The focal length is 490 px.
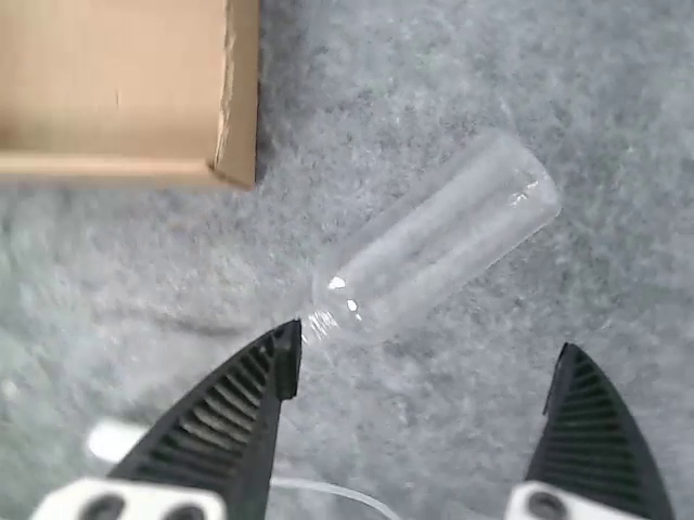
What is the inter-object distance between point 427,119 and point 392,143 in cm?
1.8

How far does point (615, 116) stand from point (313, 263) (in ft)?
0.463

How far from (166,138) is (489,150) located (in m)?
0.143

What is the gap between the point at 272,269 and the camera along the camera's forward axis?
0.216m

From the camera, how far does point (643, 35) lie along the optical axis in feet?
0.672

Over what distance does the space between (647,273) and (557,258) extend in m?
0.037

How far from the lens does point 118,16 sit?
22.5cm

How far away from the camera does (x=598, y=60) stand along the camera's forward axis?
0.677ft

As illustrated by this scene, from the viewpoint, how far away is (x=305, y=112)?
0.713 feet

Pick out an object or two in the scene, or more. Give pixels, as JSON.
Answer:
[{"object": "uncapped clear bottle", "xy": [434, 255]}]

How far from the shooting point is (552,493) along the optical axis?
74 millimetres

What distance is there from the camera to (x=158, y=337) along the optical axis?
219mm

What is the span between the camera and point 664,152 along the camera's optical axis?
0.203 m

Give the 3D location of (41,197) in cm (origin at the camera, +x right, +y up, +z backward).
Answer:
(-14.6, 2.9, -22.7)

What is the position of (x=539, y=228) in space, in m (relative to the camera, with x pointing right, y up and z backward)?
(0.077, 0.014, -0.206)
